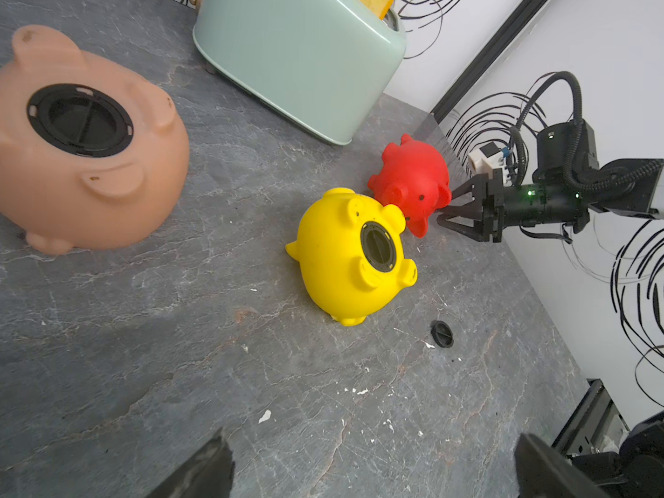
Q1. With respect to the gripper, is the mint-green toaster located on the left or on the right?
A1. left

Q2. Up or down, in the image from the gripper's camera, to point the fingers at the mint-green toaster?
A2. up

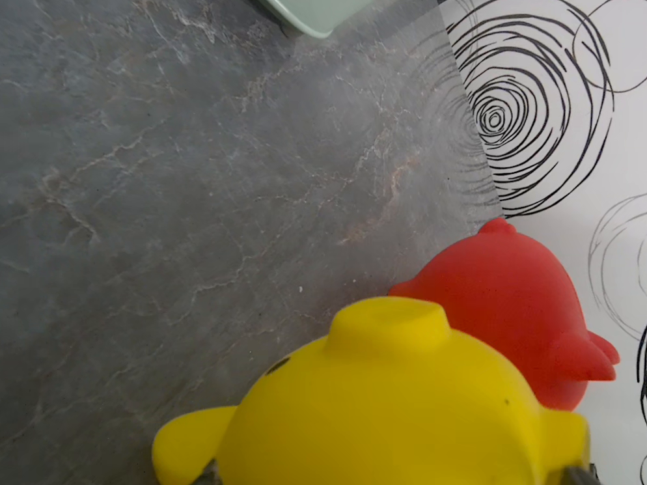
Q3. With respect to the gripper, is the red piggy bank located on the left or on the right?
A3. right

